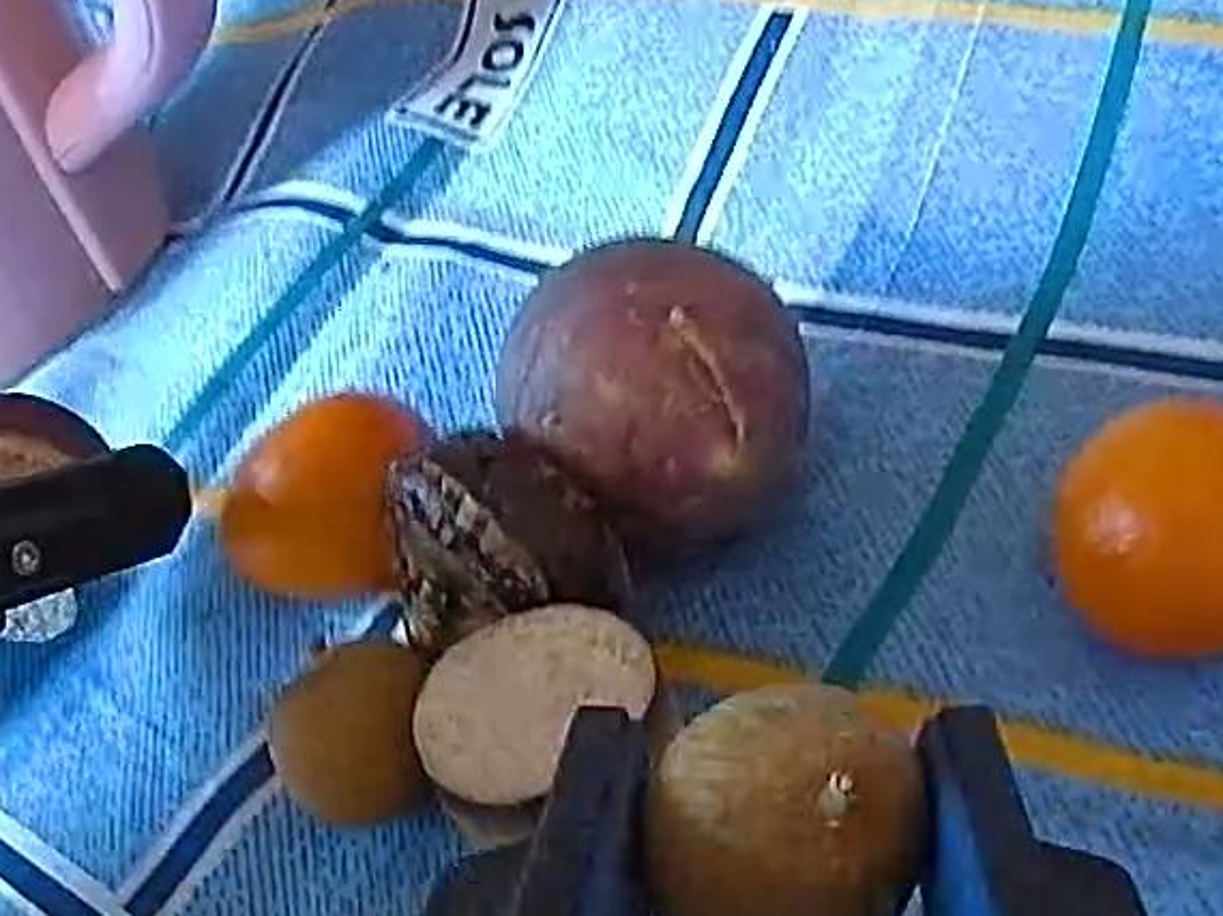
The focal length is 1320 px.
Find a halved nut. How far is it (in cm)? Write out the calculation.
Pixel: (531, 704)
Edge pixels: (430, 775), (624, 619)
Size in pixels = sqrt((624 - 430)^2 + (775 - 619)^2) = 249 px
Physical size: about 3.1 cm
Depth = focal length * physical size / size in pixels = 1320 * 3.1 / 249 = 16.4 cm
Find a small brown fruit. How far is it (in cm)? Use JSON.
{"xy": [355, 732], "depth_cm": 16.9}
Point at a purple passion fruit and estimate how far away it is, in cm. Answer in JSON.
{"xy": [655, 393], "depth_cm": 18.1}
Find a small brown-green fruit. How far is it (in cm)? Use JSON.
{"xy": [784, 839], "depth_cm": 10.2}
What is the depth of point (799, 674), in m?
0.18
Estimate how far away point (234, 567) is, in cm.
20.8
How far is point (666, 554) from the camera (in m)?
0.20
